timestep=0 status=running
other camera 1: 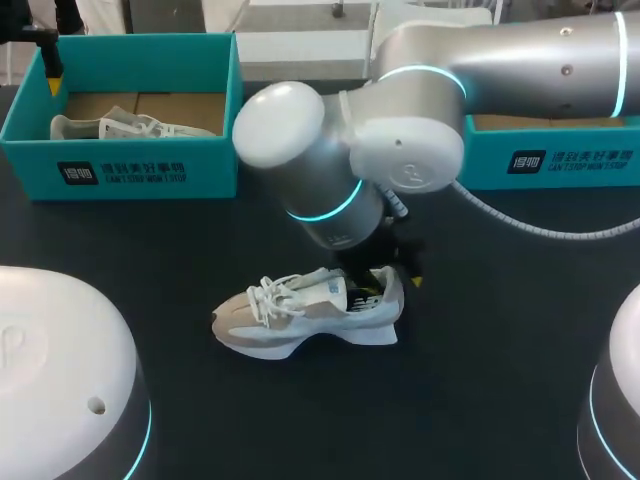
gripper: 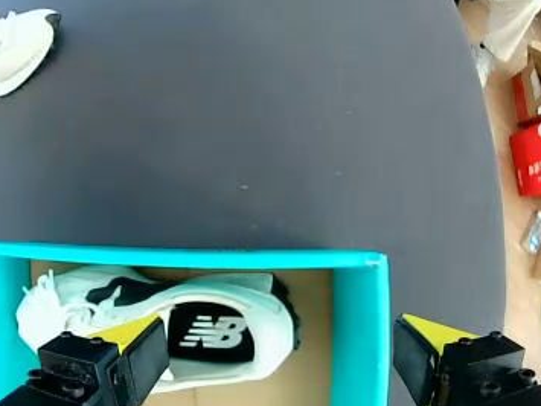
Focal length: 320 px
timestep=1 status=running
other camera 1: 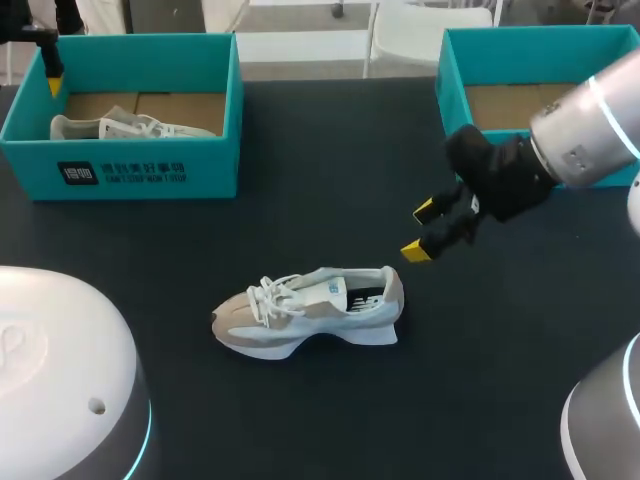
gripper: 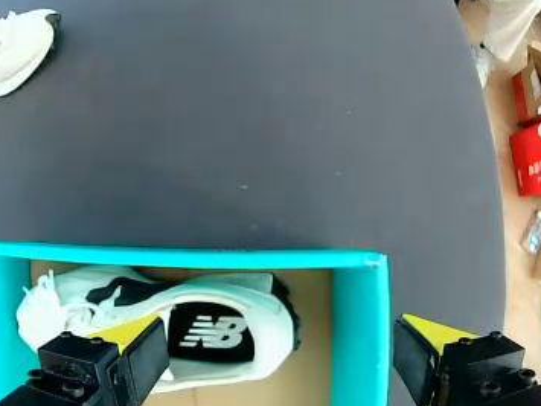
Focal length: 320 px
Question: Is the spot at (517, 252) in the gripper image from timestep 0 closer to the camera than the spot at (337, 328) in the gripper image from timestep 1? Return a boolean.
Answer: False

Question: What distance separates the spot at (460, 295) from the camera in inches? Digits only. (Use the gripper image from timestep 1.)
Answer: 12.8

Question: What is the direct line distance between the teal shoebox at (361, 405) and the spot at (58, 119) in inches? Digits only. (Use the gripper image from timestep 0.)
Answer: 17.7

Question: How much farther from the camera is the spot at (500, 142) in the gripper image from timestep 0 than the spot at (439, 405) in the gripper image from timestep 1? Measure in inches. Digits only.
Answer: 42.4

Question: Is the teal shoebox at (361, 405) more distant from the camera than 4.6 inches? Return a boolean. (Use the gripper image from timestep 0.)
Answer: True

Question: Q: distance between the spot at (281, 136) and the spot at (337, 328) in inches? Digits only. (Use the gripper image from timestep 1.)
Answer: 8.2

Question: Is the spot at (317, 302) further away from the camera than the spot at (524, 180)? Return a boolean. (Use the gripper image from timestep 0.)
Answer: False

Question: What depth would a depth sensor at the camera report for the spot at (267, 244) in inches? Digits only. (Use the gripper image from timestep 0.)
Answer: 12.9

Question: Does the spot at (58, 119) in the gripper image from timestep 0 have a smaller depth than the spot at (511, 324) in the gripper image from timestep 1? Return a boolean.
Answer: True

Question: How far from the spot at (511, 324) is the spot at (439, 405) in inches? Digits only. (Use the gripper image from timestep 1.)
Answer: 58.5

